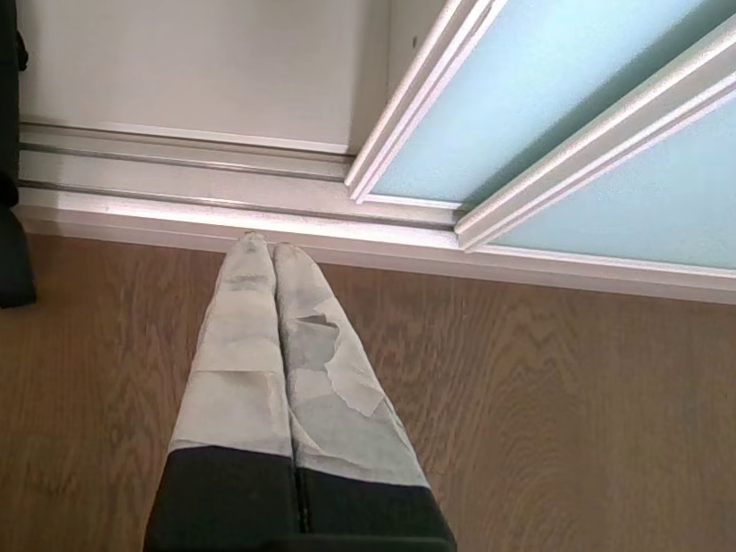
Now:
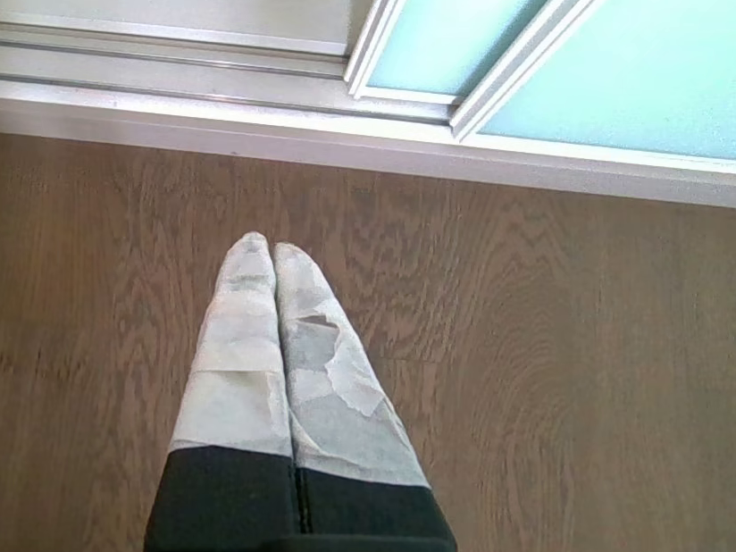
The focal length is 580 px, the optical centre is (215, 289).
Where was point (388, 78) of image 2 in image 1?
[395, 184]
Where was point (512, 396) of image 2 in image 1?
[518, 509]
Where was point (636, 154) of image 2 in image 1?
[649, 263]
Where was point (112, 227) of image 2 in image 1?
[104, 330]
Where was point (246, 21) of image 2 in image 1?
[243, 121]
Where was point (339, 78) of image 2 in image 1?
[340, 180]
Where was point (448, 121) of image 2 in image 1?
[454, 227]
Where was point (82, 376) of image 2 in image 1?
[73, 490]
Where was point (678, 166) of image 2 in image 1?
[693, 275]
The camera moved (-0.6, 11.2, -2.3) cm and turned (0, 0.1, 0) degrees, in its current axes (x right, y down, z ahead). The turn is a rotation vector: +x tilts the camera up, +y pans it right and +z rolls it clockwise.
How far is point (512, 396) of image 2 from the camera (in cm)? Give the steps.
In image 1: (518, 509)
Lens distortion: small
With the camera's turn undone = (518, 509) rotated by (0, -0.1, 0) degrees = (517, 509)
Disparity in y = 509 - 396 = 113 px
Pixels from centre = 509 - 289 = 220 px
Depth = (focal length * move down - pixels from centre * move ahead) / disparity = (580 * 11.2 - 220 * (-2.3)) / 113 = (6496 - (-506)) / 113 = 7002 / 113 = 62.0 cm
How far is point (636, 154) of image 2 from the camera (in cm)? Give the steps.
In image 1: (649, 263)
Lens distortion: small
With the camera's turn undone = (649, 263) rotated by (0, -0.1, 0) degrees = (647, 263)
Disparity in y = 263 - 154 = 109 px
Pixels from centre = 263 - 289 = -26 px
Depth = (focal length * move down - pixels from centre * move ahead) / disparity = (580 * 11.2 - (-26) * (-2.3)) / 109 = (6496 - 59.8) / 109 = 6436.2 / 109 = 59.0 cm
